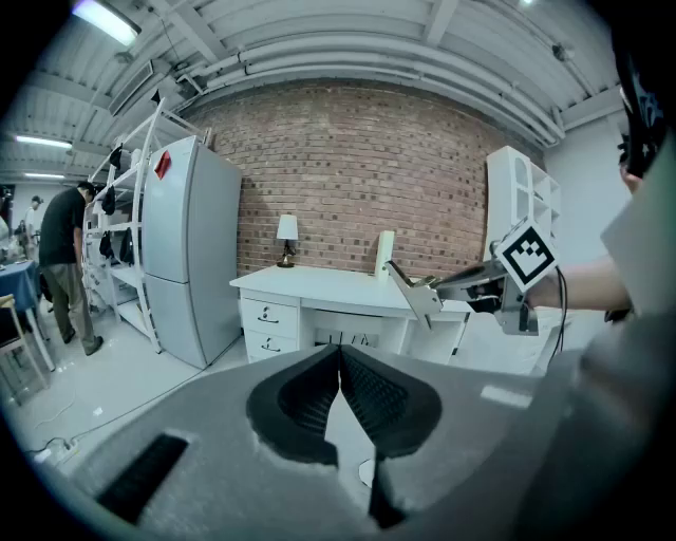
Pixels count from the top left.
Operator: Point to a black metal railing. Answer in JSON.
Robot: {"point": null}
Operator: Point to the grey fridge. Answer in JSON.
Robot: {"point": [190, 264]}
